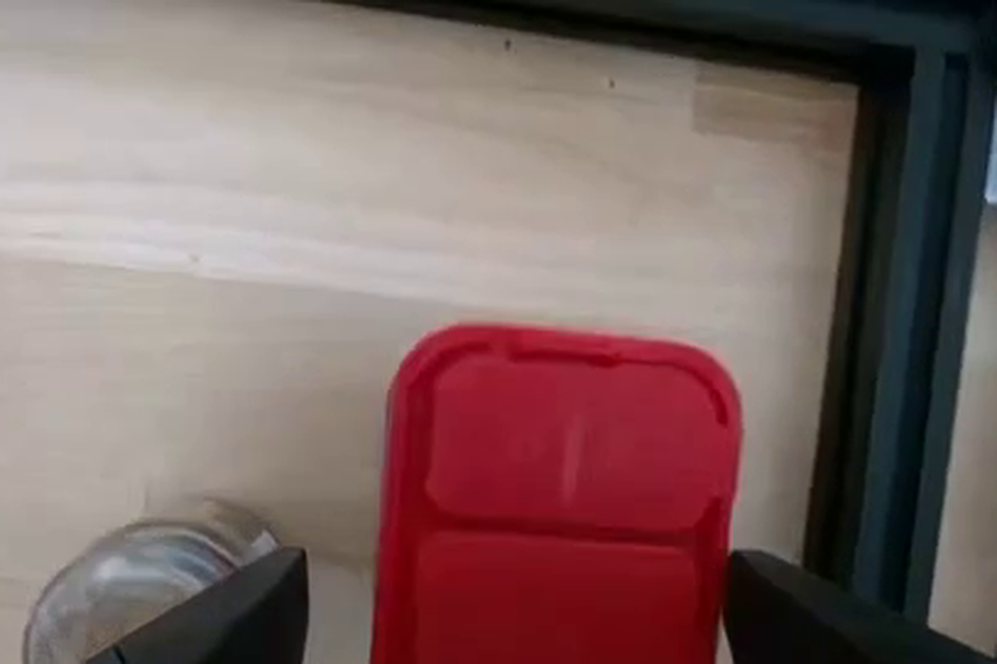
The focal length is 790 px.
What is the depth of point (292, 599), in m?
0.097
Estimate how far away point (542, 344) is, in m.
0.105
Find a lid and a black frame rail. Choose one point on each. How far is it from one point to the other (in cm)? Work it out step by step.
Lid: pixel (567, 434), depth ≈ 10.5 cm
Black frame rail: pixel (924, 50), depth ≈ 16.8 cm
Gap across the image ≈ 12.0 cm
Depth gap = 16.8 − 10.5 = 6.3 cm
Distance = √(gap across the image² + depth gap²) = √(12.0² + 6.3²) = 13.6 cm
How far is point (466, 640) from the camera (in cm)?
10.5
